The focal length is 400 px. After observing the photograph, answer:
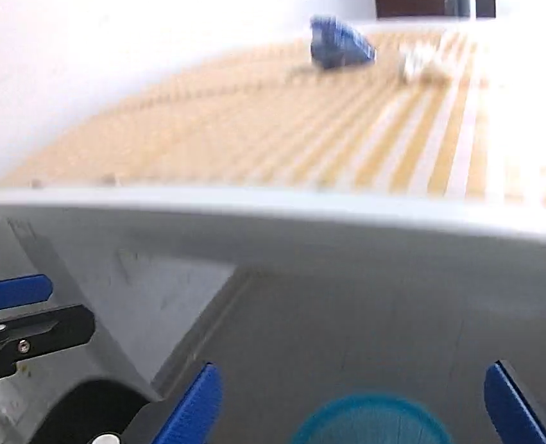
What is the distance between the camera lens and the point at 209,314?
1.20 meters

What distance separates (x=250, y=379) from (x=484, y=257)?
95.6cm

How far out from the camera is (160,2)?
883mm

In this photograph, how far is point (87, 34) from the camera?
2.384 ft

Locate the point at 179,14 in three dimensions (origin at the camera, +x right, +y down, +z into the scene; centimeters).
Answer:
(-27.6, -55.9, 94.6)

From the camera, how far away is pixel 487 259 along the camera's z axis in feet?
0.55

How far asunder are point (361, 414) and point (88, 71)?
88.6 cm

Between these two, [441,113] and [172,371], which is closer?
[441,113]

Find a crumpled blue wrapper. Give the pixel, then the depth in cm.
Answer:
(340, 42), 49.5 cm

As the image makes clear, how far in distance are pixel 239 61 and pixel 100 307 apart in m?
0.62

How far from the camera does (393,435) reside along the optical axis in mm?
635

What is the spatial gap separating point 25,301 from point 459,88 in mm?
423

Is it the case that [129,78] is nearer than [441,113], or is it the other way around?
[441,113]

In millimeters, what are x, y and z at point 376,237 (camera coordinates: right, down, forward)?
(52, 8, 193)

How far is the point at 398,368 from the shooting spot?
36.18 inches

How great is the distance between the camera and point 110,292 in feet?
2.87

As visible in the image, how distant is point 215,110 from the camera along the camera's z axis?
0.44 metres

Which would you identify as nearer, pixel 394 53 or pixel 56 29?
pixel 394 53
